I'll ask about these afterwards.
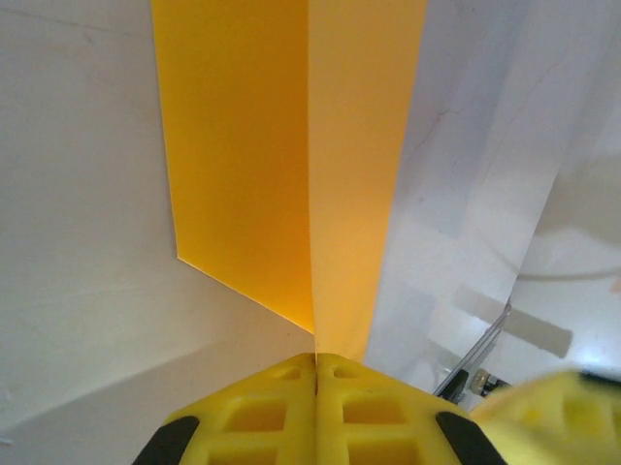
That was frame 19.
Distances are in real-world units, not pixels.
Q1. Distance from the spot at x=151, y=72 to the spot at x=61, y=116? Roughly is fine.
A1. 2 centimeters

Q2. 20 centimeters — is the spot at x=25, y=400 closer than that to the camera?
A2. yes

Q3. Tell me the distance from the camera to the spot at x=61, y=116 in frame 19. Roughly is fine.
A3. 6 centimeters

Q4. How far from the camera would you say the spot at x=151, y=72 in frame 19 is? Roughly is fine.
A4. 7 centimeters

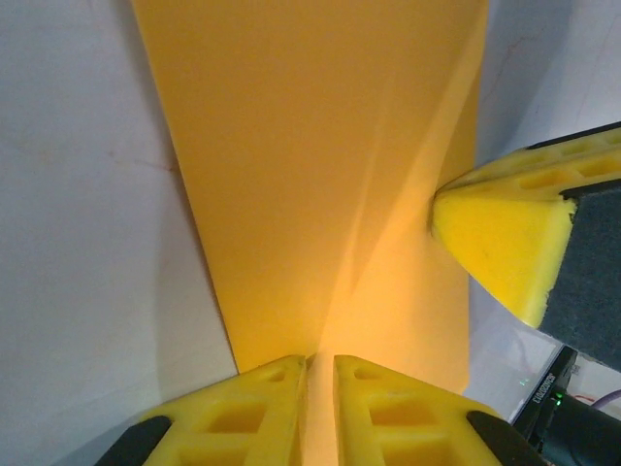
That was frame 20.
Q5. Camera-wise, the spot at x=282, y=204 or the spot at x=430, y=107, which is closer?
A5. the spot at x=282, y=204

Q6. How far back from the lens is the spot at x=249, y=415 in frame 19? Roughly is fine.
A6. 7 centimeters

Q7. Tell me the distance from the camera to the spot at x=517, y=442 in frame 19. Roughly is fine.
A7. 11 centimeters

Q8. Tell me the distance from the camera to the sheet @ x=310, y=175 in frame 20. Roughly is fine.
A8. 8 centimeters

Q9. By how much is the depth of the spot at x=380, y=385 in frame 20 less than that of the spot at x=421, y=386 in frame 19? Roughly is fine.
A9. 27 centimeters

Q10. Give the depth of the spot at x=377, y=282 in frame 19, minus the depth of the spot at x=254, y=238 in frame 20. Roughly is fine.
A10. 11 centimeters

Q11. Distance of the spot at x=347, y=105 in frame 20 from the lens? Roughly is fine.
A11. 8 centimeters

